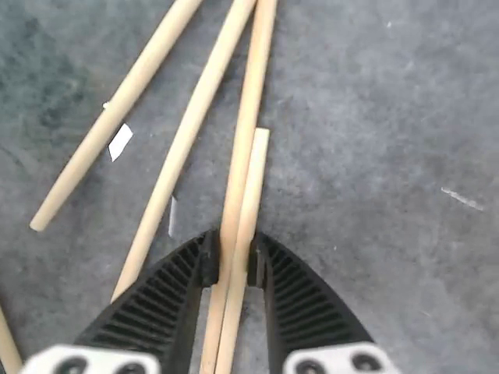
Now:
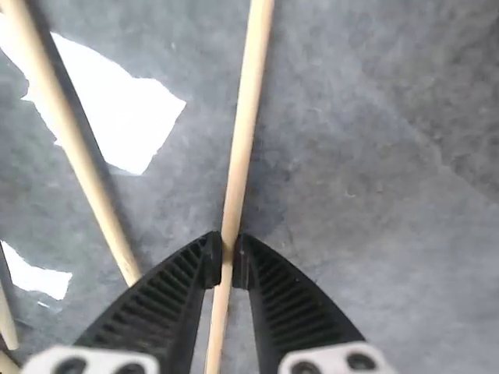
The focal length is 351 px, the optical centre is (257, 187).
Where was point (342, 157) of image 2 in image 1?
[435, 351]
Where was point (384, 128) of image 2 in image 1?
[474, 337]
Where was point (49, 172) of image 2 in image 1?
hidden
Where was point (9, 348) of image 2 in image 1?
out of view
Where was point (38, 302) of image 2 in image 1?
out of view
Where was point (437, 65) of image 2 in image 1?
out of view
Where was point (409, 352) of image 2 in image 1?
out of view
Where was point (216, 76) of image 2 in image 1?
[358, 274]
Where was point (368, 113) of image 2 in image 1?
[465, 324]
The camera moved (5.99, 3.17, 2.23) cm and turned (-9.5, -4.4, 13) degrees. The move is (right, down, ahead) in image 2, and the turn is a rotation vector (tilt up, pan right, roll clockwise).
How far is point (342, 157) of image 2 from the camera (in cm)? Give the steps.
In image 1: (435, 351)
Lens distortion: small
Corrected for the turn = (435, 351) rotated by (9.5, 4.4, -13) degrees = (486, 245)
Disparity in x = 486 - 342 = 144 px
Pixels from centre = 486 - 257 = 229 px
Depth = (focal length * move right - pixels from centre * move ahead) / disparity = (351 * 5.99 - 229 * 2.23) / 144 = (2102.49 - 510.67) / 144 = 1591.82 / 144 = 11.1 cm
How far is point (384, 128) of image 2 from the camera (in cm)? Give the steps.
In image 1: (474, 337)
Lens distortion: small
Corrected for the turn = (474, 337) rotated by (9.5, 4.4, -13) degrees = (525, 224)
Disparity in x = 525 - 384 = 141 px
Pixels from centre = 525 - 257 = 268 px
Depth = (focal length * move right - pixels from centre * move ahead) / disparity = (351 * 5.99 - 268 * 2.23) / 141 = (2102.49 - 597.64) / 141 = 1504.85 / 141 = 10.7 cm
